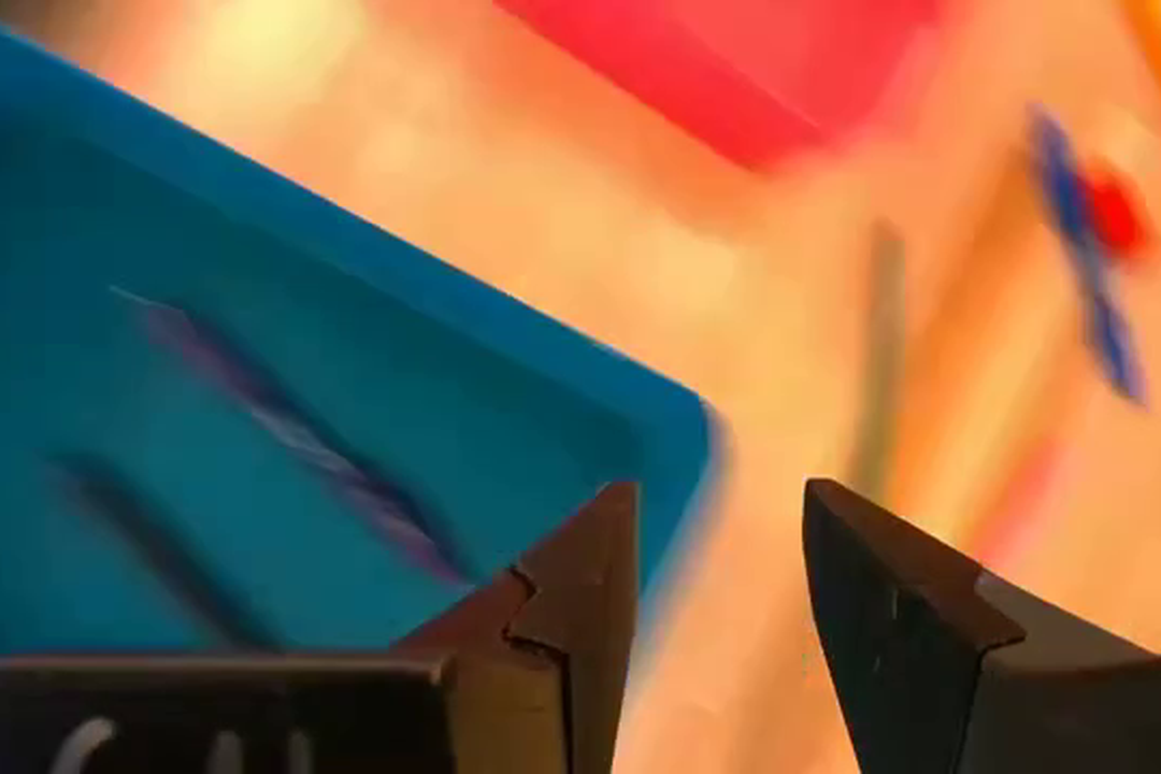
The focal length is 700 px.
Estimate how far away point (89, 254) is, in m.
0.22
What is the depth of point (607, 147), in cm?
26.8
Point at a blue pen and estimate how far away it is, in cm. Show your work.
Position in the image: (1063, 192)
Opposite edges: (1037, 108), (1130, 399)
Span in the image = √((1130 − 1037)² + (399 − 108)²) = 305 px
Actual span ≈ 14.3 cm
Depth = focal length × actual span / span in the image = 700 × 14.3 / 305 = 32.8 cm
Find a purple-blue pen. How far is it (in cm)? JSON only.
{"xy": [370, 495], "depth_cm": 24.3}
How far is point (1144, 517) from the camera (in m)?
0.33
